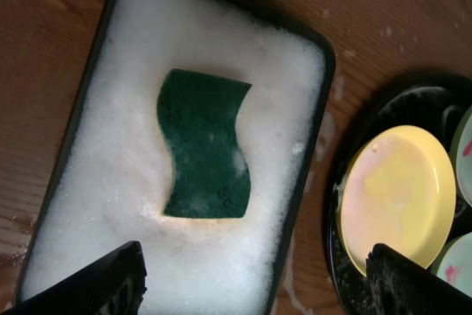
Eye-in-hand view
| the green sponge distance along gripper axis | 134 millimeters |
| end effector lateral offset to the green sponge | left by 41 millimeters |
